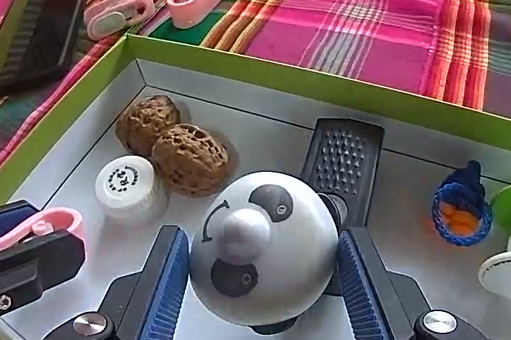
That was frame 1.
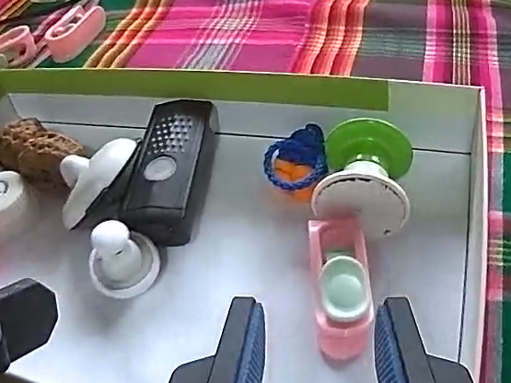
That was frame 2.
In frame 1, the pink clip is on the left.
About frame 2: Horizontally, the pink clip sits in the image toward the right.
